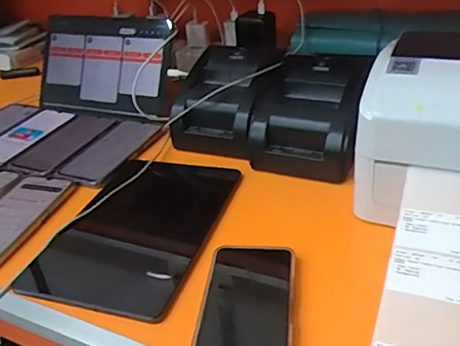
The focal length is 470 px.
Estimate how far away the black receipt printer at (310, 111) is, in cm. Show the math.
Edge pixels: (320, 55), (319, 180)
Real size ≈ 16.4 cm
Size in pixels = √((320 − 319)² + (180 − 55)²) = 125 px
Distance = focal length × real size ÷ size in pixels = 470 × 16.4 ÷ 125 = 61.7 cm
